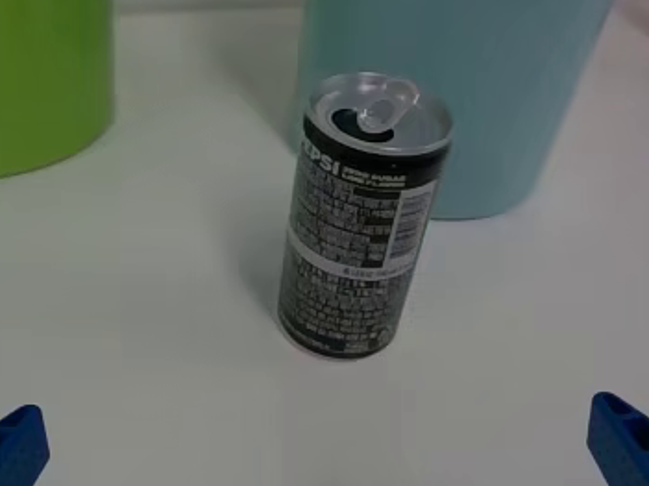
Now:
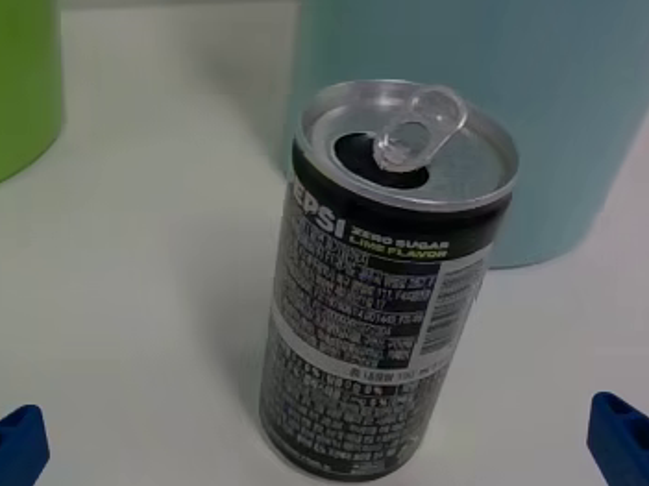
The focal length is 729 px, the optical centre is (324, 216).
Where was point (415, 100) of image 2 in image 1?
[384, 86]
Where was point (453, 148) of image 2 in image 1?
[410, 117]
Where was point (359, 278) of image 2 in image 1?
[348, 201]
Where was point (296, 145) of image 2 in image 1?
[306, 115]
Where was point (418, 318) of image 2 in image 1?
[388, 230]
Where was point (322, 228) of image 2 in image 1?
[324, 169]
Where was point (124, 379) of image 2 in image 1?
[179, 294]
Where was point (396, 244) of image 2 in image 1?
[371, 178]
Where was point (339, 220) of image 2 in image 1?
[335, 162]
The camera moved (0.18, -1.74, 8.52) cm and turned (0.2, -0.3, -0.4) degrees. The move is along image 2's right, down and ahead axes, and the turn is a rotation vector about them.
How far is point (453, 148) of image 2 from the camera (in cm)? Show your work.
Same point in image 1: (410, 117)
Lens distortion: small
Without the rotation = (410, 117) rotated by (-0.2, 0.3, 0.4) degrees = (415, 120)
Disparity in x = 415 - 453 = -38 px
Pixels from centre = 415 - 324 = 91 px
Depth = (focal length · move right - pixels from centre · move ahead) / disparity = (729 · 0.18 - 91 · 8.52) / (-38) = (131.22 - 775.32) / (-38) = -644.1 / (-38) = 16.9 cm
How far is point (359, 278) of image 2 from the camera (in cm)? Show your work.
Same point in image 1: (348, 201)
Lens distortion: small
Without the rotation = (348, 201) rotated by (-0.2, 0.3, 0.4) degrees = (352, 204)
Disparity in y = 204 - 278 = -74 px
Pixels from centre = 204 - 216 = -12 px
Depth = (focal length · move down - pixels from centre · move ahead) / disparity = (729 · (-1.74) - (-12) · 8.52) / (-74) = (-1268.46 - (-102.24)) / (-74) = -1166.22 / (-74) = 15.8 cm
